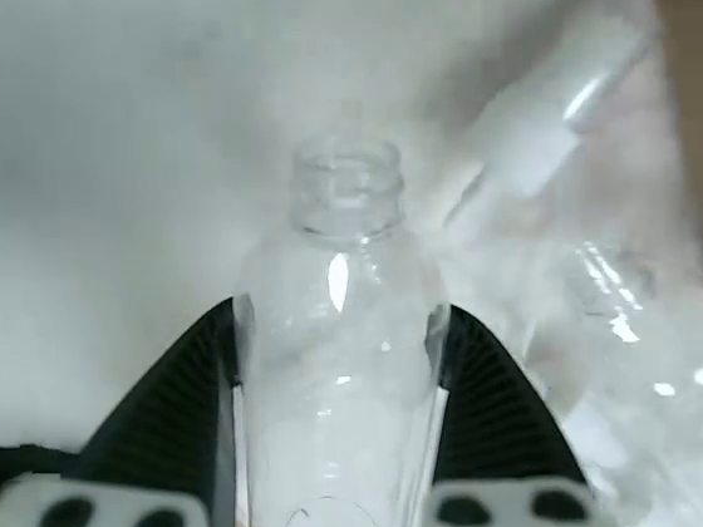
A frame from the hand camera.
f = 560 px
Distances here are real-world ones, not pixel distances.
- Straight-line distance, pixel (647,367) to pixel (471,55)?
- Estimated: 4.4 inches.
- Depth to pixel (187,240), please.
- About 6.3 inches from the camera.
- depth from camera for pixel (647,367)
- I'd estimate 7.0 inches.
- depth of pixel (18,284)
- 6.5 inches from the camera.
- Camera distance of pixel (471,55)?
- 5.5 inches, roughly.
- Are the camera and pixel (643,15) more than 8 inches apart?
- no
